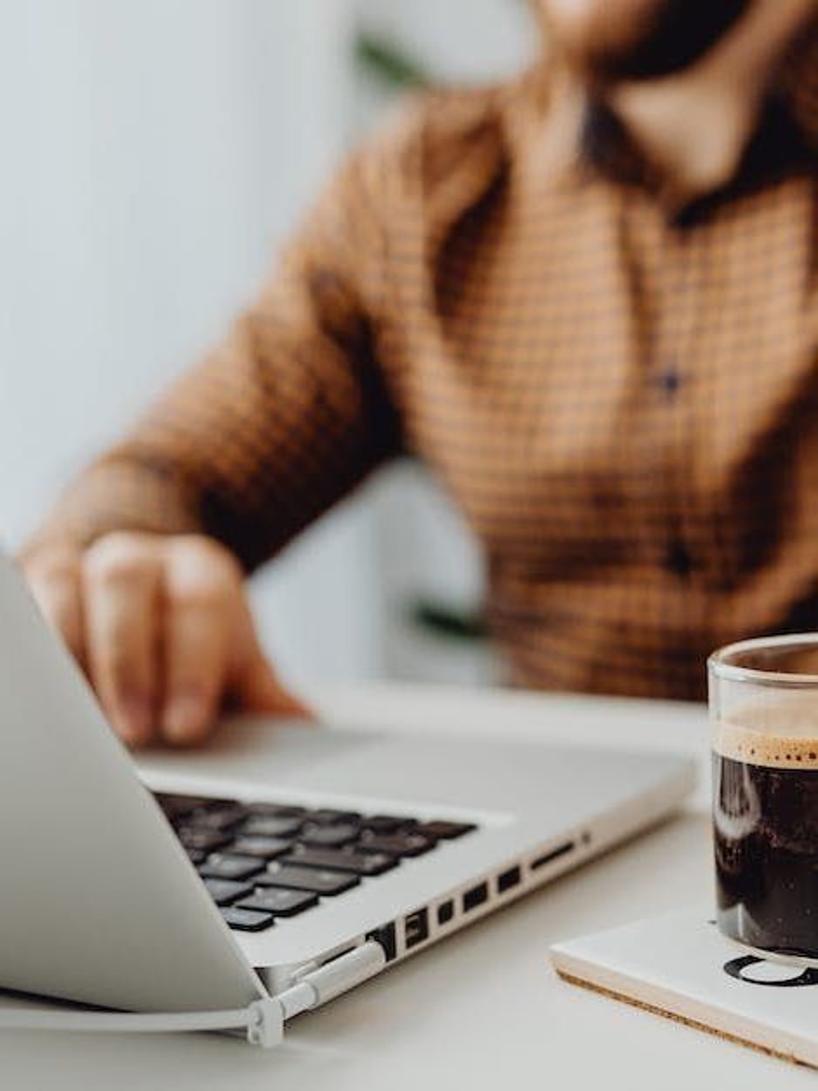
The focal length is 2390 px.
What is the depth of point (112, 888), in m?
0.634
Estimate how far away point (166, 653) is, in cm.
95.3
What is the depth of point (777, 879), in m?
0.674
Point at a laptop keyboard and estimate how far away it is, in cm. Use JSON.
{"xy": [291, 853], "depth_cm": 73.2}
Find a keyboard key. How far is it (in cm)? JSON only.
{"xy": [341, 860], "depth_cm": 71.9}
